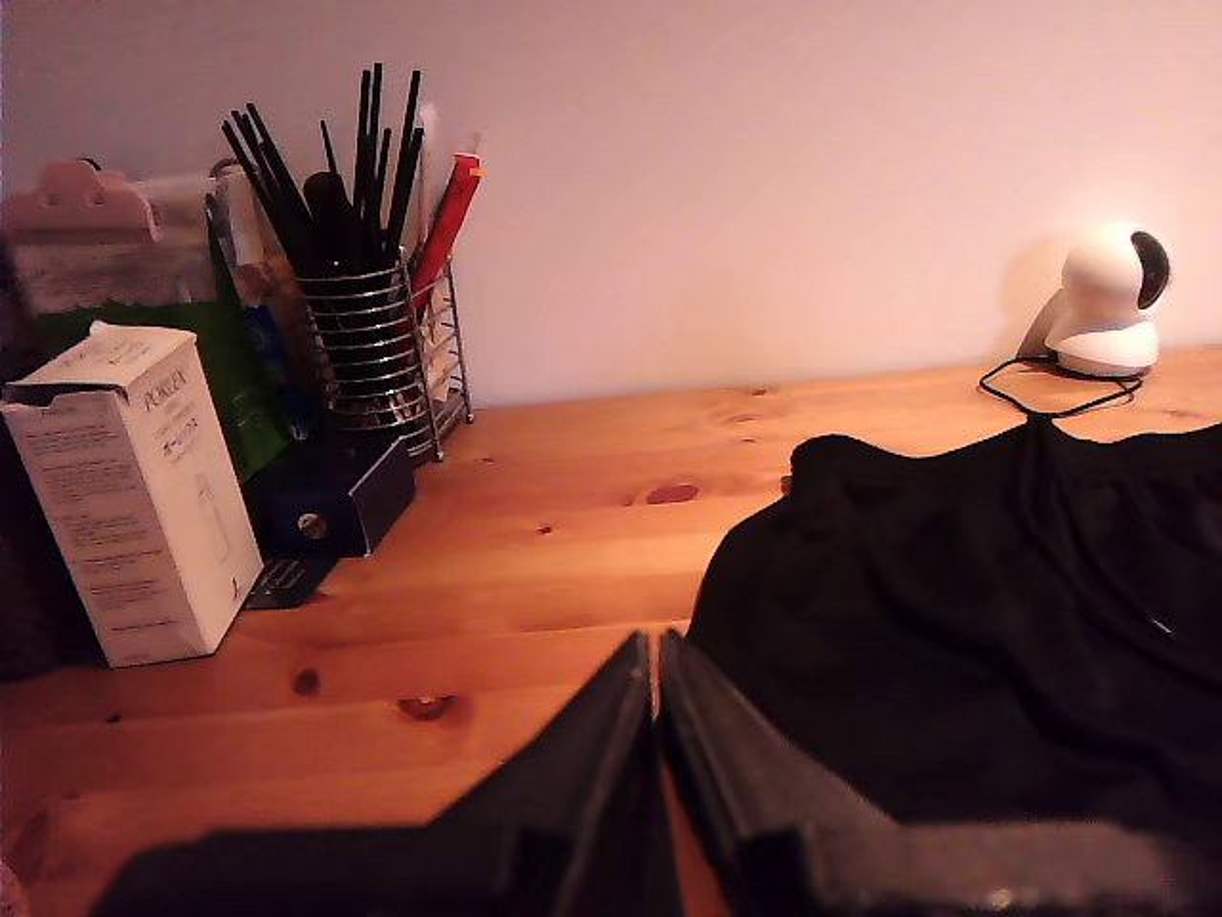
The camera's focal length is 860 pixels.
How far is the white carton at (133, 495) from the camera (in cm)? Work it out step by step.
Actual size ≈ 17.0 cm
Edges: (87, 337), (182, 658)
Size in the image = √((182 − 87)² + (658 − 337)²) = 335 px
Depth = focal length × actual size ÷ size in the image = 860 × 17.0 ÷ 335 = 43.6 cm
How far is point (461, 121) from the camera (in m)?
0.69
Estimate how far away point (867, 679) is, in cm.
37.6
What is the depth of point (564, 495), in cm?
58.5
